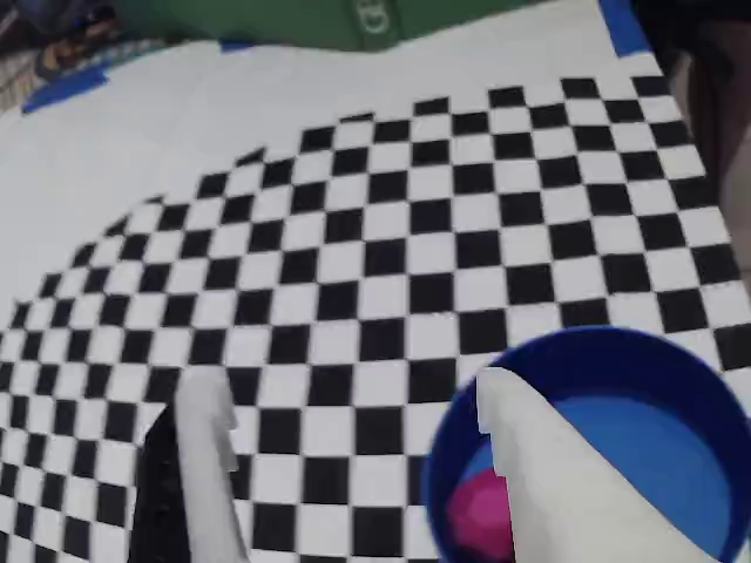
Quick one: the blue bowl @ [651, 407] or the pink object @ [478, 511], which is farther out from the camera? The blue bowl is the farther one.
